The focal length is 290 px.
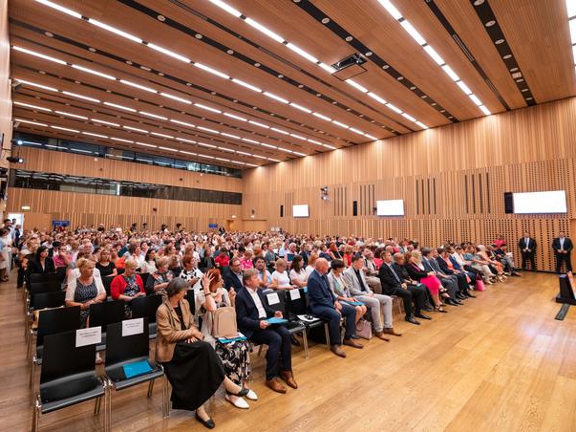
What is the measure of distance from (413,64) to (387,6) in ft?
9.17

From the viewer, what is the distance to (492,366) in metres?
3.67

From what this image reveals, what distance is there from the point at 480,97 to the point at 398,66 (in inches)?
170

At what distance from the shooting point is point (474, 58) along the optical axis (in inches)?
330

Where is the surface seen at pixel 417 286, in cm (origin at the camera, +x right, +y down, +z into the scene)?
(261, 142, 586)

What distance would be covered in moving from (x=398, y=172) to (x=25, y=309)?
1541 cm

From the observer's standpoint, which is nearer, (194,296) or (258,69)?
(194,296)

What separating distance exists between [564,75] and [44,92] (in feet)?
58.1

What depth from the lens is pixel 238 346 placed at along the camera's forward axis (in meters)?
3.02

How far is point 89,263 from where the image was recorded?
148 inches

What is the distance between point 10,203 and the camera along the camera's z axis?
1560 centimetres

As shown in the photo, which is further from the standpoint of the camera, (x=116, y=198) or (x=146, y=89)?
(x=116, y=198)

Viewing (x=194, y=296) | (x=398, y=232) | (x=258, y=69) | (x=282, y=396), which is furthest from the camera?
(x=398, y=232)

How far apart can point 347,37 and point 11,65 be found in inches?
401

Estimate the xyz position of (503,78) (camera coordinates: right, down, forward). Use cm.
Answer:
(698, -444, 948)

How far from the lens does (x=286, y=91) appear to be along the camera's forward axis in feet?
34.7

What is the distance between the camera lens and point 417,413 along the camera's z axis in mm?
2716

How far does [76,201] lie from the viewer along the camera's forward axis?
58.1 ft

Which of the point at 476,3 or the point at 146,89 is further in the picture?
the point at 146,89

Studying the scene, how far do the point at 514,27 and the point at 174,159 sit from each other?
20285 millimetres

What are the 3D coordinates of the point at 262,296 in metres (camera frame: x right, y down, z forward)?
(-0.35, 1.07, 3.78)

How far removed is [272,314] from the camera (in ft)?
12.6

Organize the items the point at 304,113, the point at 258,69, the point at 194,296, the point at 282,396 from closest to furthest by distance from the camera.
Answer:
1. the point at 282,396
2. the point at 194,296
3. the point at 258,69
4. the point at 304,113
